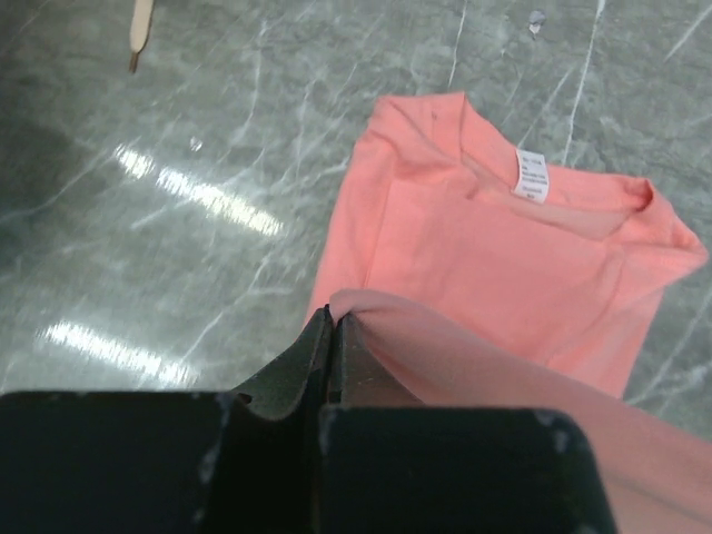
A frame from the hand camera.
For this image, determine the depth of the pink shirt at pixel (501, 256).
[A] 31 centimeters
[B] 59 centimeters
A

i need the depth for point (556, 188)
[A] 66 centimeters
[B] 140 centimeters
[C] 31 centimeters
C

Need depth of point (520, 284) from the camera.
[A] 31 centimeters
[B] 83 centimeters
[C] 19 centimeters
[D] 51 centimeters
A

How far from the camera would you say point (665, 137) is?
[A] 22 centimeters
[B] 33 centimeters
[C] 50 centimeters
B

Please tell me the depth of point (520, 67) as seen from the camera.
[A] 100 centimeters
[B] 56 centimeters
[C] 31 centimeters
C

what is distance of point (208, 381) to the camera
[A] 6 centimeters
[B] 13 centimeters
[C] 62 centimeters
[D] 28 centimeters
D

